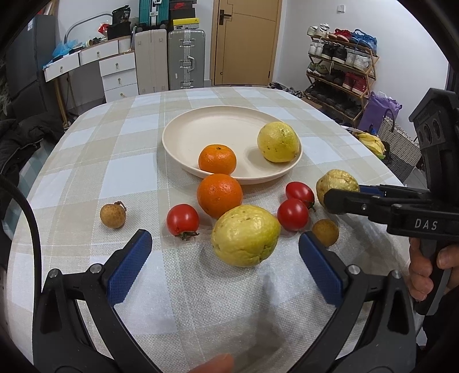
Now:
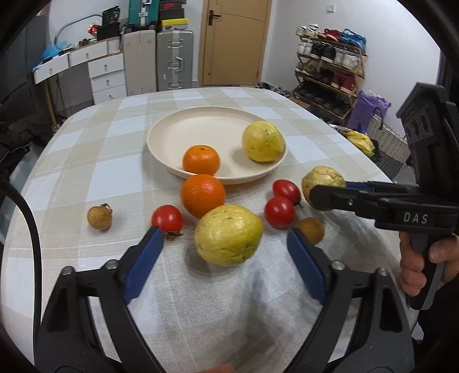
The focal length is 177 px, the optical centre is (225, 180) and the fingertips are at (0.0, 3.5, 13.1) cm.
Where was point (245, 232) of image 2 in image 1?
[263, 233]
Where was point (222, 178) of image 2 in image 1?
[239, 178]
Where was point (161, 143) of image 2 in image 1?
[175, 141]
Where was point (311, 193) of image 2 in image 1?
[325, 197]
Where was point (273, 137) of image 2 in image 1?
[289, 138]
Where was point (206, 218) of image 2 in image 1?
[223, 218]
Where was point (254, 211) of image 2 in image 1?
[270, 211]
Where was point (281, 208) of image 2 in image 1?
[295, 210]
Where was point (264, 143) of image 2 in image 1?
[280, 144]
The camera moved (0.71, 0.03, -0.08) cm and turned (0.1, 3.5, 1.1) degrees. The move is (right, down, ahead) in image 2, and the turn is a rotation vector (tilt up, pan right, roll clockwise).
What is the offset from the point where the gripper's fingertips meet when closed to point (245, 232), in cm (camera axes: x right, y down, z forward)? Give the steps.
In image 1: (263, 233)
Lens distortion: small
With the camera's turn undone = (263, 233) rotated by (-0.1, -3.5, -1.1) degrees = (253, 232)
Disparity in x = 253 - 245 = 8 px, too small to triangulate
Depth: about 13.4 cm
Right of the camera: about 1.6 cm
Down from the camera: about 4.2 cm
From the fingertips = (right, down, depth) - fingertips = (1.6, 4.2, 13.4) - (0.0, 3.5, 13.1) = (1.6, 0.7, 0.3) cm
Between the fingers? yes
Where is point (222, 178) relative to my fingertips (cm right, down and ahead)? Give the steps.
In image 1: (239, 178)
Lens distortion: small
With the camera's turn undone = (239, 178) rotated by (-0.1, -3.5, -1.1) degrees = (228, 178)
Disparity in x = 228 - 222 = 6 px, too small to triangulate
Depth: about 20.4 cm
Right of the camera = (x - centre x) * depth / focal length = (222 - 225) * 20.4 / 177 = -0.3 cm
Down from the camera = (y - centre y) * depth / focal length = (178 - 180) * 20.4 / 177 = -0.2 cm
From the fingertips = (right, down, depth) - fingertips = (-0.3, -0.2, 20.4) - (0.0, 3.5, 13.1) = (-0.3, -3.7, 7.3) cm
Between the fingers? no
